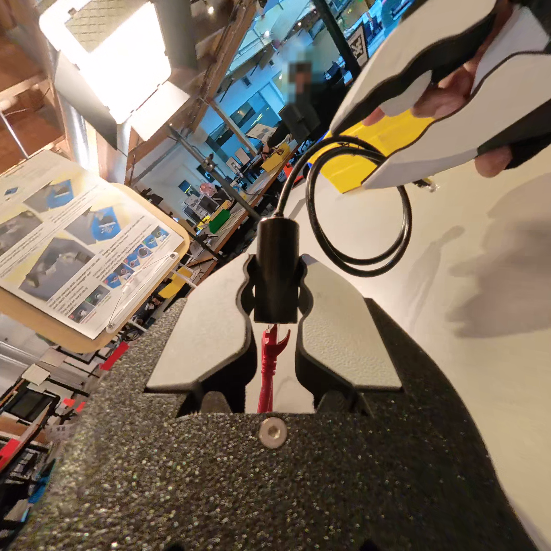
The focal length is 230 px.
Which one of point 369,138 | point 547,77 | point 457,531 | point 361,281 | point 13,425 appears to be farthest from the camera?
point 13,425

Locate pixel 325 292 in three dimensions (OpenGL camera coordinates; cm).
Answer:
(2.1, -0.7, -9.6)

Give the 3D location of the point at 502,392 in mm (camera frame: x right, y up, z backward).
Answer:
(141, -73, -144)

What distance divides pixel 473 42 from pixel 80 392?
19.945 ft

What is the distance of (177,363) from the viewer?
0.068m

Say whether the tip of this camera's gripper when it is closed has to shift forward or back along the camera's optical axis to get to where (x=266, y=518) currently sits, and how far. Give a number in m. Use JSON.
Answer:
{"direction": "back", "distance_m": 0.105}

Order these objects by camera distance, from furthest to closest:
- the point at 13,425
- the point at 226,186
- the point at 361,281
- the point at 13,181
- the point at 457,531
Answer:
the point at 13,425 → the point at 226,186 → the point at 13,181 → the point at 361,281 → the point at 457,531

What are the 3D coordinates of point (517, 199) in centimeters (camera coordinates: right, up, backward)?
(23.0, 7.2, -21.9)

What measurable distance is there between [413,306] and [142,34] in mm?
733

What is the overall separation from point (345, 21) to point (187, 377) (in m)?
6.569

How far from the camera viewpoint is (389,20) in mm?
3114

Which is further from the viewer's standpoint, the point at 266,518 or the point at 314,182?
the point at 314,182

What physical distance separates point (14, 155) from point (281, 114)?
398.6 cm

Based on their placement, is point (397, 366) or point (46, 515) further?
point (397, 366)

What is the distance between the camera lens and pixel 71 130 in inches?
117.17

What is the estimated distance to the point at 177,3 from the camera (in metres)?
0.479

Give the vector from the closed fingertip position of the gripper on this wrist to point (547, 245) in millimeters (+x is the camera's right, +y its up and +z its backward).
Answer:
(210, 13, -35)

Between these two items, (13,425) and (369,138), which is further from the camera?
(13,425)

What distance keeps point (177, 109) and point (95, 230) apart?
40.9 centimetres

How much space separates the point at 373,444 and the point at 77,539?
5.4 centimetres

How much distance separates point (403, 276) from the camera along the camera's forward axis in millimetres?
252

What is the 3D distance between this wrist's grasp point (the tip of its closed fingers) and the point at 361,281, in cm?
18.7

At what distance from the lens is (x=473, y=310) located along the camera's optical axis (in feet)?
0.604

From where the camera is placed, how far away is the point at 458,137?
11.8cm

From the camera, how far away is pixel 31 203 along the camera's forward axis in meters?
0.496

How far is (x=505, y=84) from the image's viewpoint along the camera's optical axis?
0.355 ft

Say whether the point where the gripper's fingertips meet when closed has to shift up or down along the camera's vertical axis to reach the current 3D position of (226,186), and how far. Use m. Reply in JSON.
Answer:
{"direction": "up", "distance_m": 0.292}
